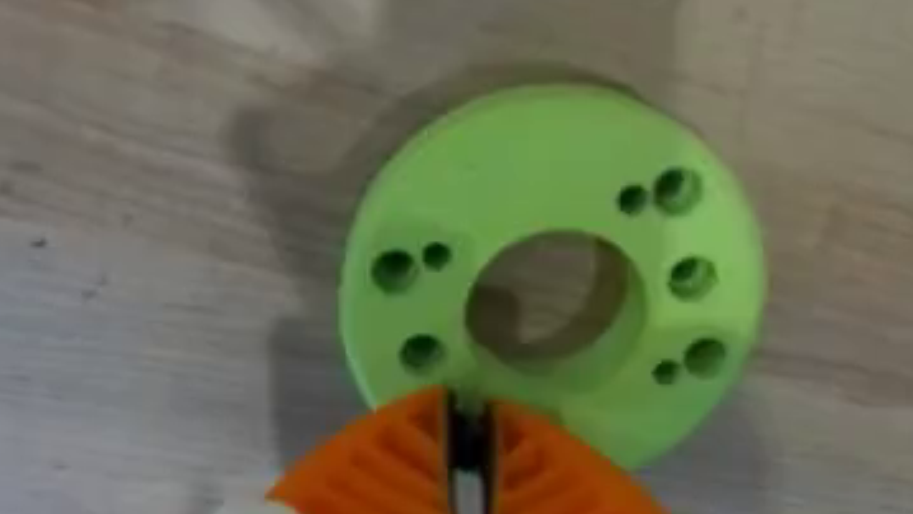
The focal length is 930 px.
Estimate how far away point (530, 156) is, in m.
0.192
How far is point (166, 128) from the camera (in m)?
0.191
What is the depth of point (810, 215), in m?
0.212
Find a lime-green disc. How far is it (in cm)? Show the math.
Location: (525, 161)
Edges: (357, 214), (760, 311)
Apparent span = √((760 - 357)² + (311 - 214)²) = 415 px
Real span ≈ 9.0 cm
Distance from the camera = focal length · real span / apparent span = 930 · 9.0 / 415 = 20.2 cm
